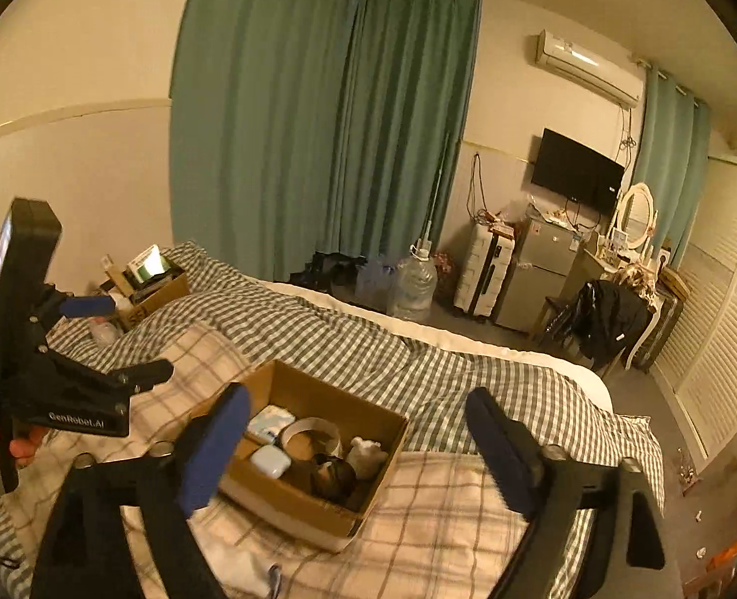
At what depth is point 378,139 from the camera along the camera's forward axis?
2.12 meters

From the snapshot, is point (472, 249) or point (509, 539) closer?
point (509, 539)

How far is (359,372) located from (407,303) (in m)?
1.32

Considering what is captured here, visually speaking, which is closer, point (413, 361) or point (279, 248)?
point (413, 361)

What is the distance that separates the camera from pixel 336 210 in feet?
7.80

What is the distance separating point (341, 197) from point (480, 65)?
154.2cm

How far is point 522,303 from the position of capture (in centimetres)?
189.8

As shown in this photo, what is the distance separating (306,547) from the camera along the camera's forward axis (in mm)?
271

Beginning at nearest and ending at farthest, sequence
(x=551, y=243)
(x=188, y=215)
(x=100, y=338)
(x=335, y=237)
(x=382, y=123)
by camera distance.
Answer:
(x=100, y=338) < (x=188, y=215) < (x=551, y=243) < (x=382, y=123) < (x=335, y=237)

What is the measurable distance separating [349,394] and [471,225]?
81.07 inches

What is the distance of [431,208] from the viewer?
2278 mm

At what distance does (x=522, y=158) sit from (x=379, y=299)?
4.818ft

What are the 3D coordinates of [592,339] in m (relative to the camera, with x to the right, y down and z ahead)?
(1.035, 0.177, 1.135)

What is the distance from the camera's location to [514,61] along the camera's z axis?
1.54 m

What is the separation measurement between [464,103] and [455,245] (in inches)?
43.03

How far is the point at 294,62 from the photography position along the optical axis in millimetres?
1247

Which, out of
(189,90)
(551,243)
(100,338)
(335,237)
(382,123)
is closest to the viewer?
(100,338)

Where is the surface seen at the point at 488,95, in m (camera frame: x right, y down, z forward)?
(0.873, -1.464, 1.732)

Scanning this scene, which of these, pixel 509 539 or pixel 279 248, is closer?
pixel 509 539

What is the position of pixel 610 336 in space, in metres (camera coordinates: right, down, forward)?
(1.096, 0.161, 1.059)

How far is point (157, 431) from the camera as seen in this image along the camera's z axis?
1.031ft

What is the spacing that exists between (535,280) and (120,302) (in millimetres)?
2110

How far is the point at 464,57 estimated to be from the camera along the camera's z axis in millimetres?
1637
